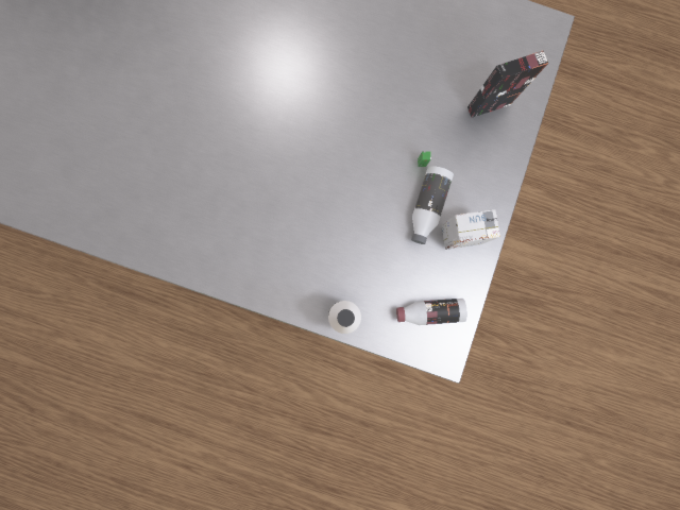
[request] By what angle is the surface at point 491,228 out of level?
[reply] 0°
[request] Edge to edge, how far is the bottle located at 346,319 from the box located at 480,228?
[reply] 9 in
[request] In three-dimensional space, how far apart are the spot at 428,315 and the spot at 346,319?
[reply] 9 in
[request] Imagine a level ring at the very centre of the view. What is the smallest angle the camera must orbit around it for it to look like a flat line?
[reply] 84°
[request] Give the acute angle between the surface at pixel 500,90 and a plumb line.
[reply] 0°
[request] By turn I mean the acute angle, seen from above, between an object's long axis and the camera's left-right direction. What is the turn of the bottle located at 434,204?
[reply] 72°
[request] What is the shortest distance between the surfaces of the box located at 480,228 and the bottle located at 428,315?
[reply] 4 in
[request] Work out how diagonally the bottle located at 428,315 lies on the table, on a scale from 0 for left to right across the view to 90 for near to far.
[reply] 4°
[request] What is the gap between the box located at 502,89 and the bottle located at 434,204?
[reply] 6 in
